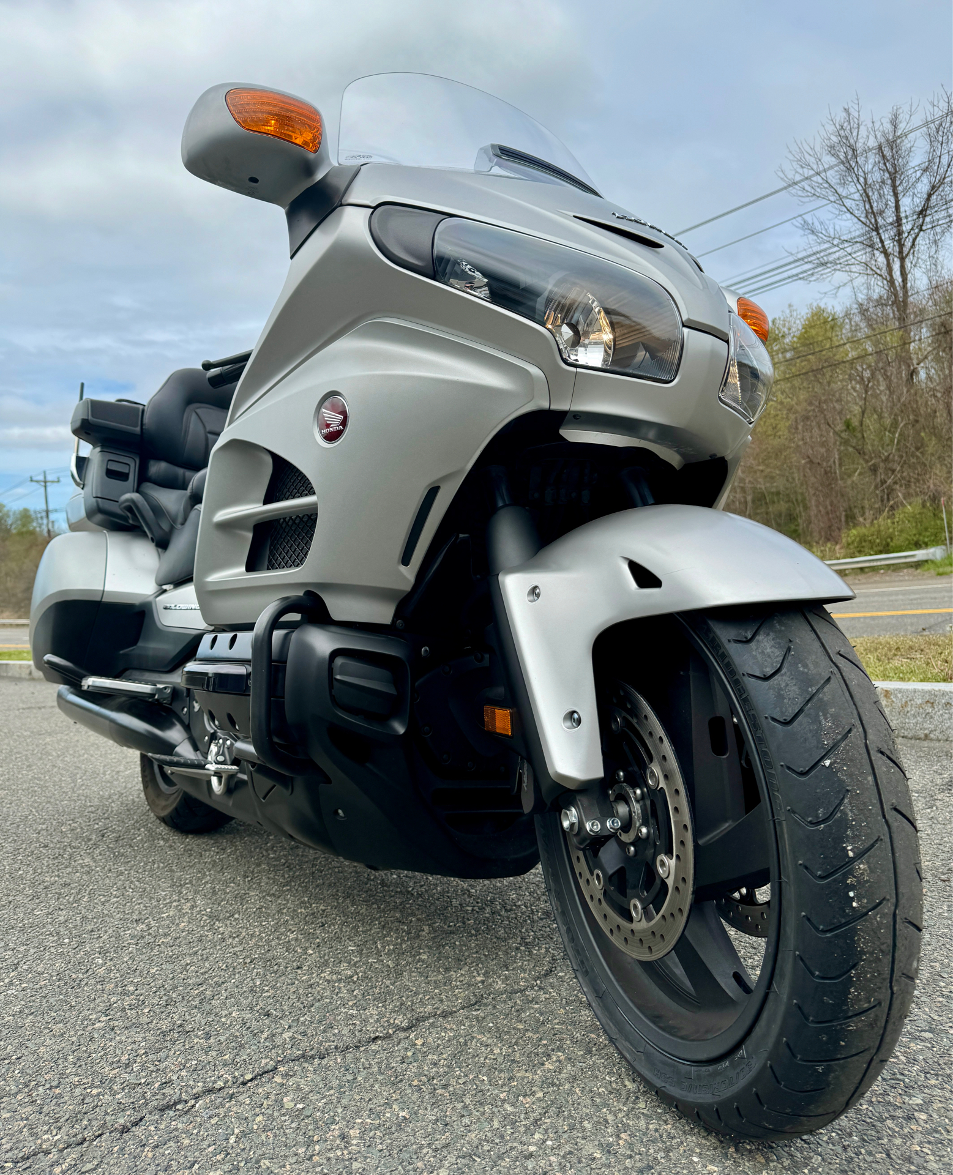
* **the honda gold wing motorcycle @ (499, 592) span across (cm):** 88.1
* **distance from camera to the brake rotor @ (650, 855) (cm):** 136.0
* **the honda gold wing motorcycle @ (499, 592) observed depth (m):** 1.395
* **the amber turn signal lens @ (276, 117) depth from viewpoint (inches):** 57.7
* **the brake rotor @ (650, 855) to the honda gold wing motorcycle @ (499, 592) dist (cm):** 33.5
